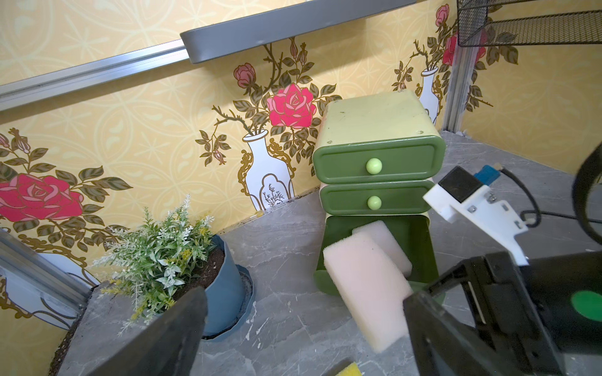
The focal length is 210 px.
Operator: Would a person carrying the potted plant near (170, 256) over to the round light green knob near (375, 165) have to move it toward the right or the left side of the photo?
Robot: right
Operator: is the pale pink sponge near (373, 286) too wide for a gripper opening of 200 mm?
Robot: no
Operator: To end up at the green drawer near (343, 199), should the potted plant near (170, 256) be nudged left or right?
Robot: right
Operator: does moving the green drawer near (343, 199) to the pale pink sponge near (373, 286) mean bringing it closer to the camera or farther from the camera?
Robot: closer
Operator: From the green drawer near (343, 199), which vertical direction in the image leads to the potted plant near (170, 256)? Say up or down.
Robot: down
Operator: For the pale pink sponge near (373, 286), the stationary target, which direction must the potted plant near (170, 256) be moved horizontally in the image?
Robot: right
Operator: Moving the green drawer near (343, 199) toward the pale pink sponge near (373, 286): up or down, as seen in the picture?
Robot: down
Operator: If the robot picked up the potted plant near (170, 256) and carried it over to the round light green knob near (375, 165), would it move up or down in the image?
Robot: up
